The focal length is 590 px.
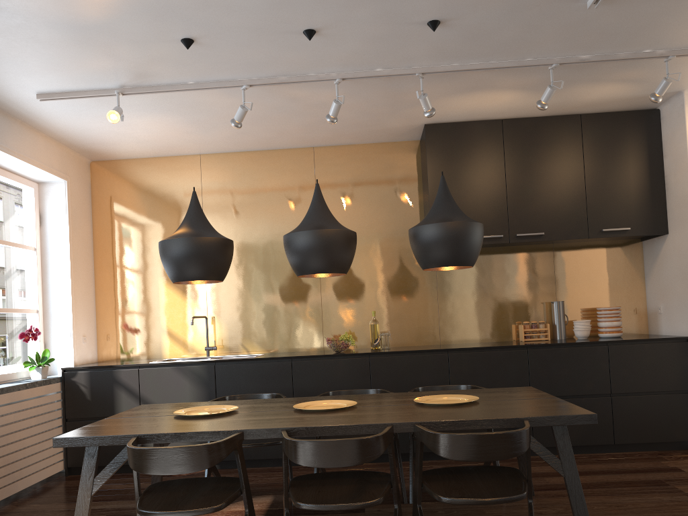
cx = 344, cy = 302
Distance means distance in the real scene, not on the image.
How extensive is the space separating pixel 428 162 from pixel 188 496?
11.3 ft

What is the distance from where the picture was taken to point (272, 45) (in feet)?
11.4

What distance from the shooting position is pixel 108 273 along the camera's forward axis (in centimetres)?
560

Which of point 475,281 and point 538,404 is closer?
point 538,404

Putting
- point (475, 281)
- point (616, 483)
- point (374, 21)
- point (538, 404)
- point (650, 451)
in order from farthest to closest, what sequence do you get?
point (475, 281), point (650, 451), point (616, 483), point (374, 21), point (538, 404)

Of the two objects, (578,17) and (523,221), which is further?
(523,221)

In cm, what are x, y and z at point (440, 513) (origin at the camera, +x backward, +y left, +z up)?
(-347, -56, -123)

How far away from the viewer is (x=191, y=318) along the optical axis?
5225 mm

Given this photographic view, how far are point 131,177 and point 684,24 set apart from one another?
4565mm

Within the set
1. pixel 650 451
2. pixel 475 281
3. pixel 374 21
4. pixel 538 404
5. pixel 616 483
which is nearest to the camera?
pixel 538 404

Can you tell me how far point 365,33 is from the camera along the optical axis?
134 inches

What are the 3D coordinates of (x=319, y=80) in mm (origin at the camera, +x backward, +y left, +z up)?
(-3964, 164, 1479)

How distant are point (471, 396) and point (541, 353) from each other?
1620mm

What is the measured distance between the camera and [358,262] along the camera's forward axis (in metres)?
5.50

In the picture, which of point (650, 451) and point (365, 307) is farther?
point (365, 307)

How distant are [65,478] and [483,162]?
4.30 meters

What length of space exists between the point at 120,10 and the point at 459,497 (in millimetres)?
2867

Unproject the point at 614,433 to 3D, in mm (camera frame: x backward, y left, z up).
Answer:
(-4672, -2126, -1025)

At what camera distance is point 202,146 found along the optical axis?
5.37 m

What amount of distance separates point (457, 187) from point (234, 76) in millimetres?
2077

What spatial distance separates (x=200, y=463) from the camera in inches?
97.3

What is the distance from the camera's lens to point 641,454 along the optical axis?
4601 mm

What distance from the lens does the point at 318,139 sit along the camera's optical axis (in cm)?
533
